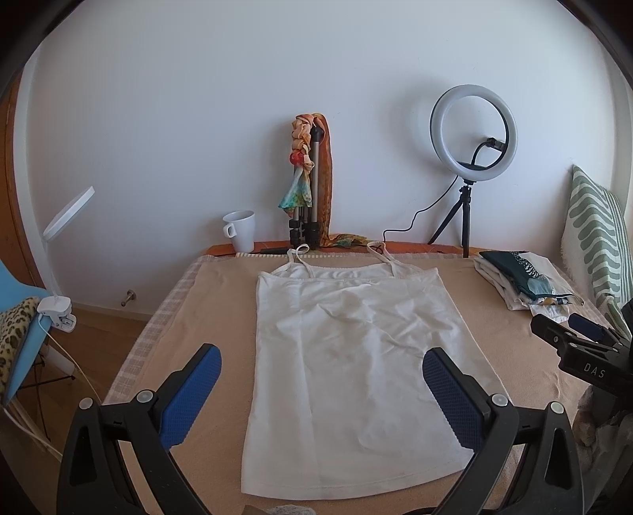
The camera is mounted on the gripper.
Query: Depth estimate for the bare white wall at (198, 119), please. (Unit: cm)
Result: 48.7 centimetres.
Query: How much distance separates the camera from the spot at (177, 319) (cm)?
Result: 38.7 centimetres.
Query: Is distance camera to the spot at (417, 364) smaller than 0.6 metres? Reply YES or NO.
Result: YES.
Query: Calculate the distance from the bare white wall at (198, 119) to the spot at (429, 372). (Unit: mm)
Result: 706 millimetres.
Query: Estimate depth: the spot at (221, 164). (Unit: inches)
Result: 22.0 inches.
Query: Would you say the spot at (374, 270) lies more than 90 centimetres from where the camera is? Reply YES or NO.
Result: NO.
